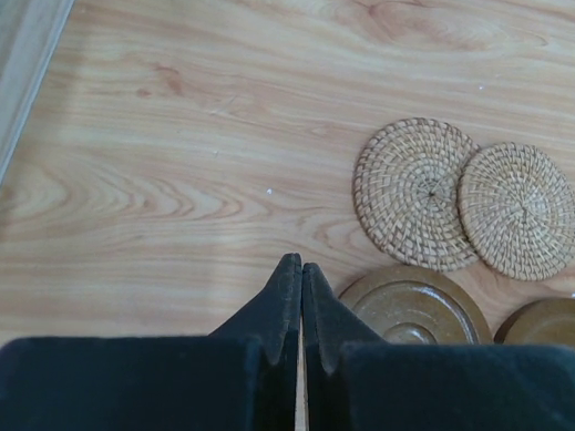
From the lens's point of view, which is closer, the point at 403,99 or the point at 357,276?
the point at 357,276

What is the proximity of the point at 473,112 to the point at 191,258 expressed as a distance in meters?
0.225

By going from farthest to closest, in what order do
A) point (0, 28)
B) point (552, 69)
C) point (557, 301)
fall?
1. point (552, 69)
2. point (557, 301)
3. point (0, 28)

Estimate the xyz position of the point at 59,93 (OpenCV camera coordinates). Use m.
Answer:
(-0.142, -0.076, 0.271)

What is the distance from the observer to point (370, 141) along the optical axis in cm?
28.9

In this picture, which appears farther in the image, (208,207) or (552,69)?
(552,69)

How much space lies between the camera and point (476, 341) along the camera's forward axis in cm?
25.9

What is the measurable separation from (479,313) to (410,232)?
0.215 ft

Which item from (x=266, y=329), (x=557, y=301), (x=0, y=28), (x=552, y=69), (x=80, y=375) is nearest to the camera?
(x=80, y=375)

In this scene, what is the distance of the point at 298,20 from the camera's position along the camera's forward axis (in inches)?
12.22

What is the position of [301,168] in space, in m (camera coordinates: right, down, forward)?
(0.009, -0.030, 0.282)

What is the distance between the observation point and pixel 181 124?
0.278m

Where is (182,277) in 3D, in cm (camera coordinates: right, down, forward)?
(-6.1, 3.6, 25.4)

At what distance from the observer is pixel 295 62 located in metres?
0.301

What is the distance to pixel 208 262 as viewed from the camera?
0.848 feet

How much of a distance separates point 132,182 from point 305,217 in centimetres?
10.7

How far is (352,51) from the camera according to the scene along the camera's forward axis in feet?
1.019

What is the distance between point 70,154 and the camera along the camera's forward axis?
0.863 ft

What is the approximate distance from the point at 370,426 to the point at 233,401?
0.011m

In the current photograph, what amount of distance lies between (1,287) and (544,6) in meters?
0.442

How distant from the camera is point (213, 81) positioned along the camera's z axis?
289 millimetres

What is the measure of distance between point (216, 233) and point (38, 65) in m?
0.148

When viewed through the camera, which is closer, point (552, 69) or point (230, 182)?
point (230, 182)
